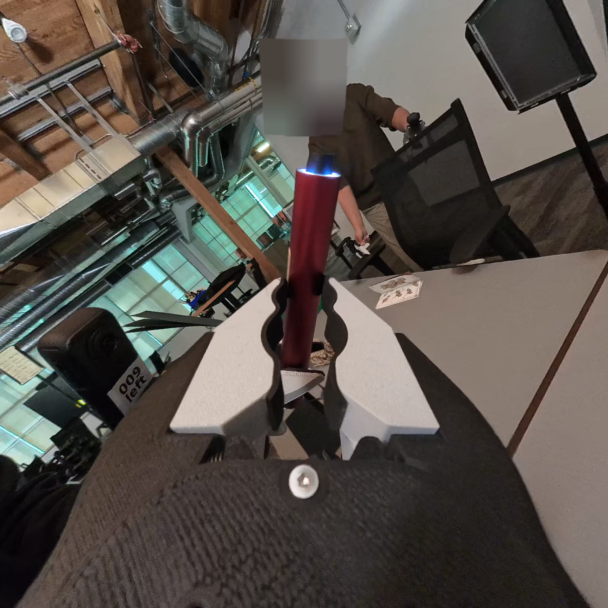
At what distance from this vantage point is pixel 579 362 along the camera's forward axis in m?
0.37

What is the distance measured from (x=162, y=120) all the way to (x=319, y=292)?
3743 mm

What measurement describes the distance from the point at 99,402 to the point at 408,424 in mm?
216

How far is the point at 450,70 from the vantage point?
223.5cm

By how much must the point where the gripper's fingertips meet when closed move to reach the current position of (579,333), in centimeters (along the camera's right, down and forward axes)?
(42.6, 6.0, 24.2)

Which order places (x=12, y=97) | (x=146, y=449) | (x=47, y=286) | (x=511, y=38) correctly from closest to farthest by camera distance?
(x=146, y=449), (x=511, y=38), (x=12, y=97), (x=47, y=286)

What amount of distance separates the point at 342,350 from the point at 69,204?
351.2cm

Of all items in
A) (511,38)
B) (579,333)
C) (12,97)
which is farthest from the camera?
(12,97)

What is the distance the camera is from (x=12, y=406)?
4.15m

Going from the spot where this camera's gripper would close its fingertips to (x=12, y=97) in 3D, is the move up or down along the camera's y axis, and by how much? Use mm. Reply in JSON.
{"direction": "up", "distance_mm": 1354}

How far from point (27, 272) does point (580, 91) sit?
273.18 inches

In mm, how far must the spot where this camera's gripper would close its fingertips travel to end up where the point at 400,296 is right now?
795

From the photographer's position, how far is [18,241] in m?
2.43

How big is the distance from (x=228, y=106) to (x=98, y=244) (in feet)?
11.15

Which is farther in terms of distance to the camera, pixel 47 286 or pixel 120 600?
pixel 47 286

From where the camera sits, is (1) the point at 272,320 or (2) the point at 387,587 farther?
(1) the point at 272,320

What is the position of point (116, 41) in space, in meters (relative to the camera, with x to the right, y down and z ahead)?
(-1.390, -1.949, 1.893)

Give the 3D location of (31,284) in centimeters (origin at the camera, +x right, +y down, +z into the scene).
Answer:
(-437.5, -30.8, 410.0)

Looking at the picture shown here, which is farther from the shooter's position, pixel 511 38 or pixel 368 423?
pixel 511 38

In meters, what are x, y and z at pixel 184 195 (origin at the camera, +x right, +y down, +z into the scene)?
(-2.075, -1.882, 4.440)

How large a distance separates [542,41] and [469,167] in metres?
0.29

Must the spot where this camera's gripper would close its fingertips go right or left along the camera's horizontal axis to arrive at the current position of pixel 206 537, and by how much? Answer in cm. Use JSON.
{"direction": "left", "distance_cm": 1.6}

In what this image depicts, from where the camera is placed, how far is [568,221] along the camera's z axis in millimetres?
1606

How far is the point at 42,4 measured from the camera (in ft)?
6.29

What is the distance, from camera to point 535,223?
5.948 ft

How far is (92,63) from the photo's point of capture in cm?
251.0

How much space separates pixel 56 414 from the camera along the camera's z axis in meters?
2.76
